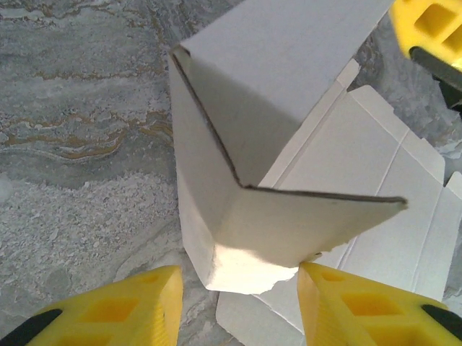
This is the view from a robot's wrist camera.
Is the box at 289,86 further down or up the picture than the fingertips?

up

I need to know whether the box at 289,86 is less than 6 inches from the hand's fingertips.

yep

